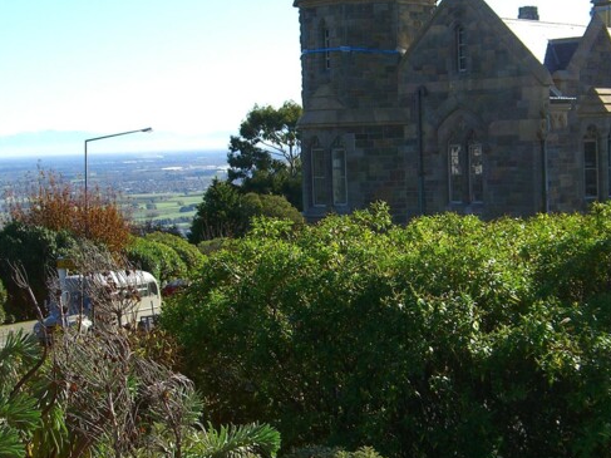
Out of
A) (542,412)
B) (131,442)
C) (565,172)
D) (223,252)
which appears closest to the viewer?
(131,442)

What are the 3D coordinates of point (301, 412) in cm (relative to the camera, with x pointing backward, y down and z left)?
(-1247, 202, 4)

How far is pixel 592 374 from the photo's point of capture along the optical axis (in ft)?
34.0

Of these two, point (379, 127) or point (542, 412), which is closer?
point (542, 412)

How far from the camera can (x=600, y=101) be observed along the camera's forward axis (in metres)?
27.2

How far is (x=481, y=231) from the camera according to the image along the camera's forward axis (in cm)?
1511

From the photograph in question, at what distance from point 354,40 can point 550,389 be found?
65.1 feet

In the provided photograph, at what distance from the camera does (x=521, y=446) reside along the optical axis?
37.4 ft

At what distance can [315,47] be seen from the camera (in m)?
30.5

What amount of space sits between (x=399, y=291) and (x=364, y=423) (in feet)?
4.92

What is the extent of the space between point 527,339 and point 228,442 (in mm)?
3923

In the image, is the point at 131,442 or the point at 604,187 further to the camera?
the point at 604,187

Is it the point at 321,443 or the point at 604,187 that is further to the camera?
the point at 604,187

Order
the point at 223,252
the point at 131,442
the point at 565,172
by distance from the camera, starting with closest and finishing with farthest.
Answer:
the point at 131,442, the point at 223,252, the point at 565,172

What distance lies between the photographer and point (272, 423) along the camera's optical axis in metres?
12.2

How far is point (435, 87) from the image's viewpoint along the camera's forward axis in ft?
93.3

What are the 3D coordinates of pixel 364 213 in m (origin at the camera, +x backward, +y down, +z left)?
(-15.61, -0.21, -0.82)

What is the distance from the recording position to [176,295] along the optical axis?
1470 cm

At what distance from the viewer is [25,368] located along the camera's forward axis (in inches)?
386

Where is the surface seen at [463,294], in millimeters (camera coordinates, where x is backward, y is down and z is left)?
(-11496, 671, -1625)

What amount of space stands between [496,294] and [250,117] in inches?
2382

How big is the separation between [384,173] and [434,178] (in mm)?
1657

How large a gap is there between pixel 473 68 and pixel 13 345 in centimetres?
2007
